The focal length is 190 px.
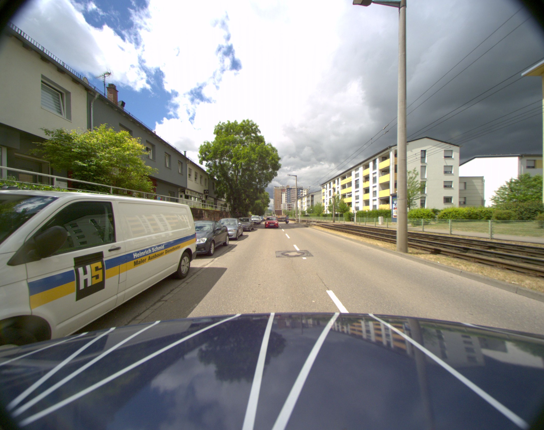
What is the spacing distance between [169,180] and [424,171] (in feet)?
131

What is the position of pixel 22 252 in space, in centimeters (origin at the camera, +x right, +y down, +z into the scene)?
(-231, 33, 176)

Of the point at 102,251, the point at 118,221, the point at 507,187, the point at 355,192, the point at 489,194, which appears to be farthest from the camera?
the point at 355,192

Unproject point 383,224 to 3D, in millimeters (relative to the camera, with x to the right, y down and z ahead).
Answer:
(15354, 955, 26511)

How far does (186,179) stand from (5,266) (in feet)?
67.2

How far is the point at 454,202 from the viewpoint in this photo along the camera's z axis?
111ft

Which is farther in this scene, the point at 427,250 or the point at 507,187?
the point at 507,187

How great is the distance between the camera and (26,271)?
169cm

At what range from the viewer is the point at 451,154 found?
111 ft

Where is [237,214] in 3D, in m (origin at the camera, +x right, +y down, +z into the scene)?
(-5.03, -0.42, 27.02)

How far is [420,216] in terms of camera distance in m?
20.7

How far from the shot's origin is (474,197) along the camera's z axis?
35129mm

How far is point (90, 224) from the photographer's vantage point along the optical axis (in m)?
2.65

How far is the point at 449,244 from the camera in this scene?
415 inches

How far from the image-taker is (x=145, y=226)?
3.51 metres

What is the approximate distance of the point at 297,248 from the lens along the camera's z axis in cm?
999

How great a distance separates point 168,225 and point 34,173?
8900mm

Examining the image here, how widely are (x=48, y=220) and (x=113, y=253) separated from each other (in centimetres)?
85

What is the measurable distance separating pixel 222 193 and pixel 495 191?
4637 cm

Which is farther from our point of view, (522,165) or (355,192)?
(355,192)

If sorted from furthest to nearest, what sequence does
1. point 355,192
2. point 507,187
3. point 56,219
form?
point 355,192 > point 507,187 > point 56,219

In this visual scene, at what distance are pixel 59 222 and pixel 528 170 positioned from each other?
5212 centimetres

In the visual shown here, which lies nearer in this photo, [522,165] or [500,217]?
[500,217]
